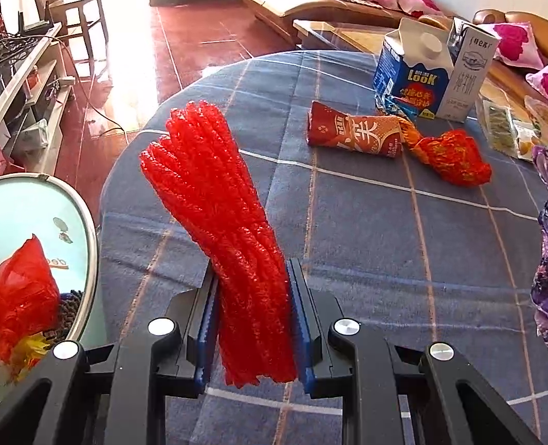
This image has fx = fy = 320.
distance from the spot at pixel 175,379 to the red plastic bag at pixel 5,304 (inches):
11
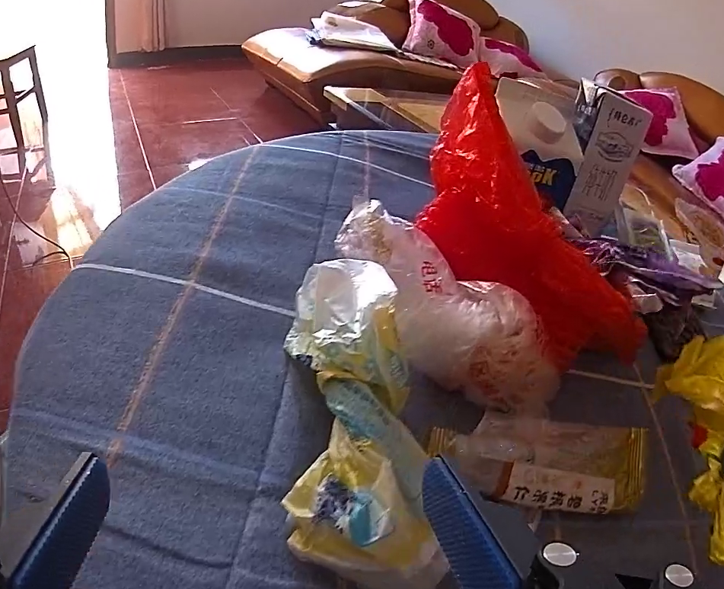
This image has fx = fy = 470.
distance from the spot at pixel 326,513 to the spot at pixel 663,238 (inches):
17
